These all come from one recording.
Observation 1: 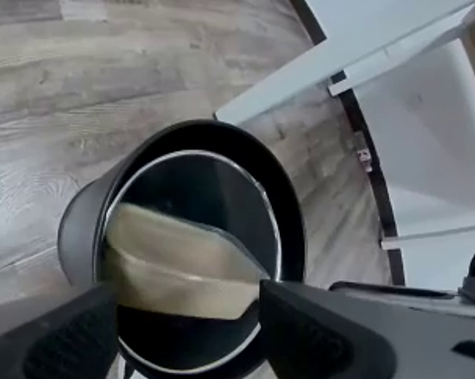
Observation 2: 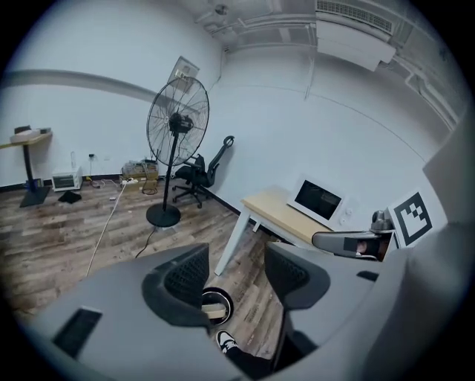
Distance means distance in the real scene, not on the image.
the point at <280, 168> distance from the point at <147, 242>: 1.901 meters
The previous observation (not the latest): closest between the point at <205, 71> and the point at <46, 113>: The point at <46, 113>
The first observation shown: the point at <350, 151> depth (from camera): 1.288 meters
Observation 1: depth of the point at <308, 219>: 0.821 meters
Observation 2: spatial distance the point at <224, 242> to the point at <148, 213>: 1.023 meters
